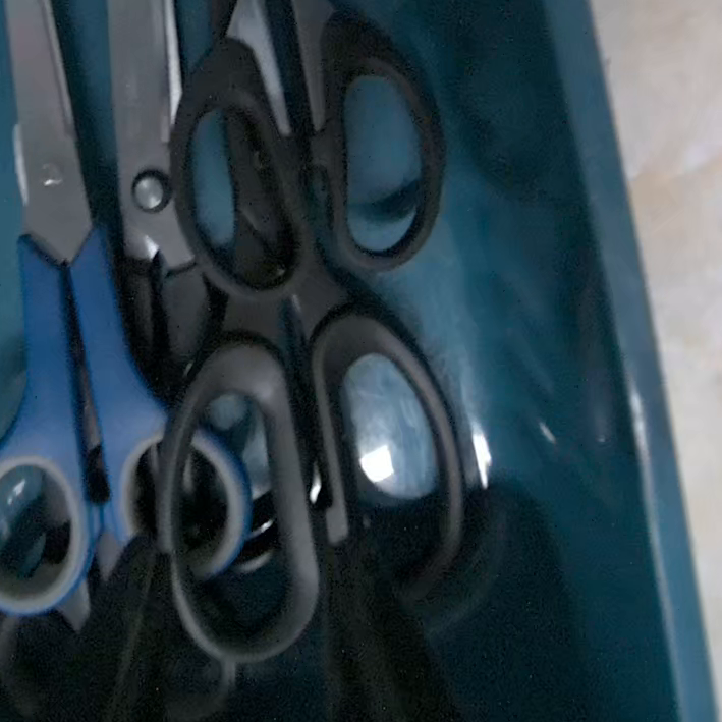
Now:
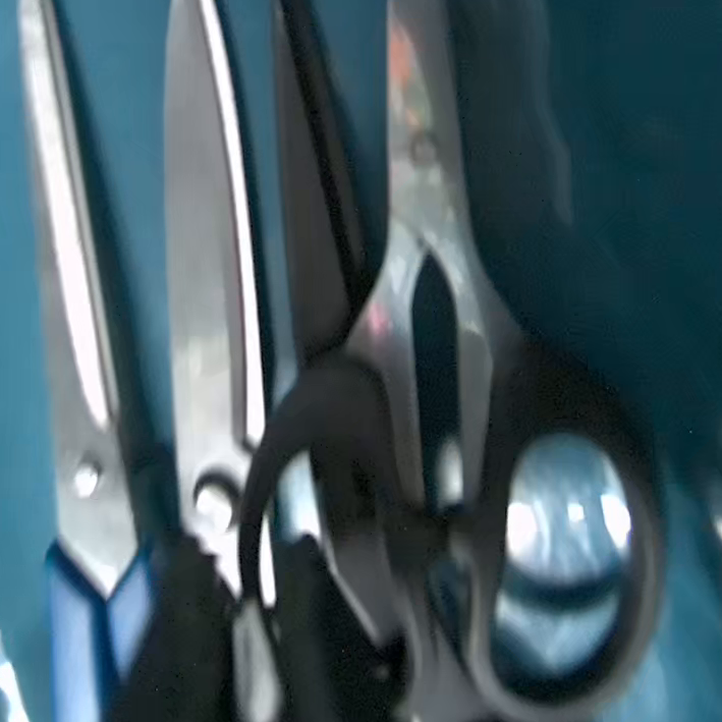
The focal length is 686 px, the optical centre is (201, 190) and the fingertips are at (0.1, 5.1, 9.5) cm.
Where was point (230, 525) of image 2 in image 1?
[162, 203]
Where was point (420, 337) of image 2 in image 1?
[271, 17]
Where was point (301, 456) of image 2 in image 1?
[210, 115]
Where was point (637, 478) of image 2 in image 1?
[419, 102]
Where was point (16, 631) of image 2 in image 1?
out of view
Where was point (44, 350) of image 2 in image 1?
[14, 92]
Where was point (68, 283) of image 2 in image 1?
[40, 38]
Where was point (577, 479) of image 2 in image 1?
[382, 116]
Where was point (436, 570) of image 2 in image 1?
[306, 177]
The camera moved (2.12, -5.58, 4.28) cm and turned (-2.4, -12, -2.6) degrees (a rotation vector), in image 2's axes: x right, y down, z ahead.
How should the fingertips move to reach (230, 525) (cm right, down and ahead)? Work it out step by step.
Match in image 1: (162, 203)
Lens distortion: small
Corrected for the turn = (162, 203) rotated by (2.4, 12, 2.6) degrees = (307, 176)
Parallax in y = 176 - 525 = -349 px
Pixels from centre = 176 - 190 = -14 px
Depth = (focal length * move down - pixels from centre * move ahead) / parallax = (686 * (-5.58) - (-14) * 4.28) / (-349) = (-3827.88 - (-59.92)) / (-349) = -3767.96 / (-349) = 10.8 cm
Right of the camera ~ 0.5 cm
Down from the camera ~ 4.9 cm
Offset = (right, down, depth) - fingertips = (0.5, 4.9, 10.8) - (0.1, 5.1, 9.5) = (0.4, -0.2, 1.3) cm
If I closed now, would that point be between the fingertips? maybe
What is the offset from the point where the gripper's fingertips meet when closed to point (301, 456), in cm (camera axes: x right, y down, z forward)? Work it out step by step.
Match in image 1: (210, 115)
Lens distortion: small
Corrected for the turn = (210, 115) rotated by (2.4, 12, 2.6) degrees = (361, 87)
Parallax in y = 87 - 456 = -369 px
Pixels from centre = 87 - 190 = -103 px
Depth = (focal length * move down - pixels from centre * move ahead) / parallax = (686 * (-5.58) - (-103) * 4.28) / (-369) = (-3827.88 - (-440.84)) / (-369) = -3387.04 / (-369) = 9.2 cm
Right of the camera ~ 1.3 cm
Down from the camera ~ 3.3 cm
Offset = (right, down, depth) - fingertips = (1.3, 3.3, 9.2) - (0.1, 5.1, 9.5) = (1.2, -1.8, -0.3) cm
If I closed now, would that point be between the fingertips? maybe
